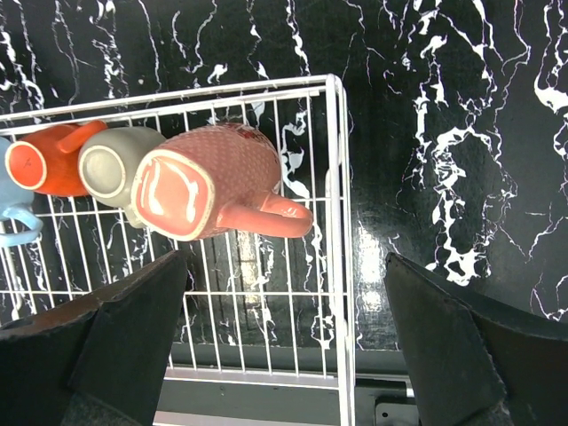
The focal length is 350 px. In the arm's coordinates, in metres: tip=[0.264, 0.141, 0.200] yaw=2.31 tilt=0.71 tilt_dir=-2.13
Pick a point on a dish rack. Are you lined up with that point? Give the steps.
Dish rack: pixel (247, 277)
Going straight down, the gripper lands at: (315, 219)
Offset right in the image ≈ -0.086 m
Offset up in the image ≈ -0.084 m
Image right, in the arm's axes = (cos(yaw), sin(yaw)) = (cos(2.31), sin(2.31)) = (-0.674, 0.739)
Image up, in the arm's axes = (-sin(yaw), cos(yaw)) = (-0.739, -0.674)
Move = offset right * image right + offset up * image up = -0.086 * (-0.674, 0.739) + (-0.084) * (-0.739, -0.674) = (0.120, -0.007) m
Target = tip + move = (0.264, 0.141) + (0.120, -0.007) = (0.384, 0.134) m
Distance to move = sqrt(0.120^2 + (-0.007)^2) = 0.120 m
Lined up (within 0.02 m)? 0.120 >= 0.02, so no
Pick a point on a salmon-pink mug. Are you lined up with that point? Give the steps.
Salmon-pink mug: pixel (209, 182)
Going straight down, the gripper lands at: (315, 219)
Offset right in the image ≈ -0.050 m
Offset up in the image ≈ 0.030 m
Image right, in the arm's axes = (cos(yaw), sin(yaw)) = (cos(2.31), sin(2.31)) = (-0.674, 0.739)
Image up, in the arm's axes = (-sin(yaw), cos(yaw)) = (-0.739, -0.674)
Move = offset right * image right + offset up * image up = -0.050 * (-0.674, 0.739) + 0.030 * (-0.739, -0.674) = (0.012, -0.057) m
Target = tip + move = (0.264, 0.141) + (0.012, -0.057) = (0.276, 0.084) m
Distance to move = sqrt(0.012^2 + (-0.057)^2) = 0.058 m
Lined up (within 0.02 m)? 0.058 >= 0.02, so no
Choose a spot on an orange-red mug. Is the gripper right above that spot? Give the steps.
Orange-red mug: pixel (42, 160)
Going straight down, the gripper lands at: (315, 219)
Offset right in the image ≈ -0.209 m
Offset up in the image ≈ 0.042 m
Image right, in the arm's axes = (cos(yaw), sin(yaw)) = (cos(2.31), sin(2.31)) = (-0.674, 0.739)
Image up, in the arm's axes = (-sin(yaw), cos(yaw)) = (-0.739, -0.674)
Move = offset right * image right + offset up * image up = -0.209 * (-0.674, 0.739) + 0.042 * (-0.739, -0.674) = (0.110, -0.183) m
Target = tip + move = (0.264, 0.141) + (0.110, -0.183) = (0.374, -0.042) m
Distance to move = sqrt(0.110^2 + (-0.183)^2) = 0.214 m
Lined up (within 0.02 m)? 0.214 >= 0.02, so no
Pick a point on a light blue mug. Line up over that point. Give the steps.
Light blue mug: pixel (16, 199)
Going straight down, the gripper lands at: (315, 219)
Offset right in the image ≈ -0.285 m
Offset up in the image ≈ 0.004 m
Image right, in the arm's axes = (cos(yaw), sin(yaw)) = (cos(2.31), sin(2.31)) = (-0.674, 0.739)
Image up, in the arm's axes = (-sin(yaw), cos(yaw)) = (-0.739, -0.674)
Move = offset right * image right + offset up * image up = -0.285 * (-0.674, 0.739) + 0.004 * (-0.739, -0.674) = (0.189, -0.213) m
Target = tip + move = (0.264, 0.141) + (0.189, -0.213) = (0.453, -0.072) m
Distance to move = sqrt(0.189^2 + (-0.213)^2) = 0.285 m
Lined up before the move (within 0.02 m)? 0.285 >= 0.02, so no
